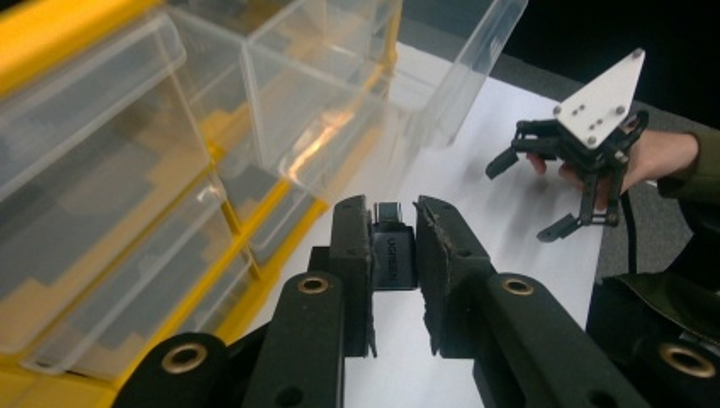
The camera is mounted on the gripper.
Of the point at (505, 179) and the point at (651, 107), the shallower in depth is the point at (505, 179).
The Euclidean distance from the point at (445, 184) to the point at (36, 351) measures 41.0 centimeters.
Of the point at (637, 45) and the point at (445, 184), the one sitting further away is the point at (637, 45).
